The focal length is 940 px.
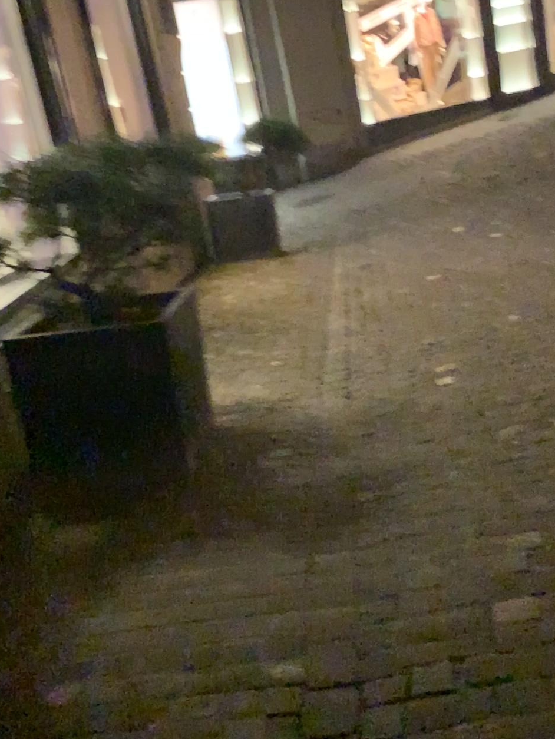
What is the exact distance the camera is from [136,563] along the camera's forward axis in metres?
2.89

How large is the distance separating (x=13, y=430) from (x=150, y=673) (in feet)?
4.99

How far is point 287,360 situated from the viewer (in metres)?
4.84

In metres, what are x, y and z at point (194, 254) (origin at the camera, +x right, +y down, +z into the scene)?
(-0.30, -0.42, 3.45)

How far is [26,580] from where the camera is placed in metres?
2.90

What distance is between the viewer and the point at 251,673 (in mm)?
2234

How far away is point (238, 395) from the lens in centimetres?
440

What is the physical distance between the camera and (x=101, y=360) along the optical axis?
3.42 m

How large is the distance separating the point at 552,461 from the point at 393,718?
48.3 inches

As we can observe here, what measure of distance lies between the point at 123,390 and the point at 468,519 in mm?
1366

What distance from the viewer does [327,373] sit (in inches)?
177

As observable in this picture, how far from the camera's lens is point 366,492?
10.2 ft

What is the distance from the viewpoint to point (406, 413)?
12.3 ft

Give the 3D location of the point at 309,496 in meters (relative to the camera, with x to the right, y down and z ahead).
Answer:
(0.11, 0.42, 3.16)

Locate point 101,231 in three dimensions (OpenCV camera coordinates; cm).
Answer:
(-63, -49, 335)
